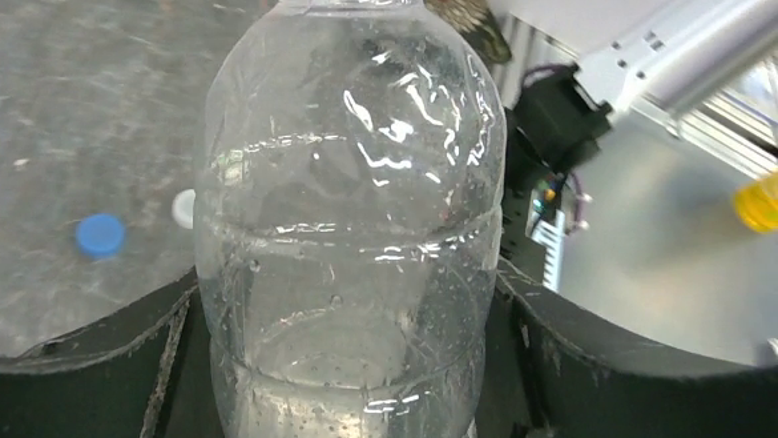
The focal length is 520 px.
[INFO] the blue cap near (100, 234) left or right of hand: Left.
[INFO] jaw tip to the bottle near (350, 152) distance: 3.0 in.
